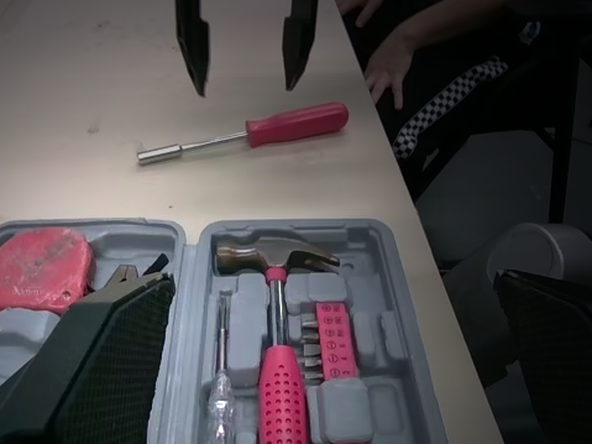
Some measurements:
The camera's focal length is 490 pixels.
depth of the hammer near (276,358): 23.7 cm.
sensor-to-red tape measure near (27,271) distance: 27.1 cm.
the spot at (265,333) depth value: 25.0 cm.
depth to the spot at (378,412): 22.6 cm.
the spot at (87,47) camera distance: 52.6 cm.
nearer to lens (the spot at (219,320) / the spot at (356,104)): The spot at (219,320).
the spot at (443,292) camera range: 29.5 cm.
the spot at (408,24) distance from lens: 81.3 cm.
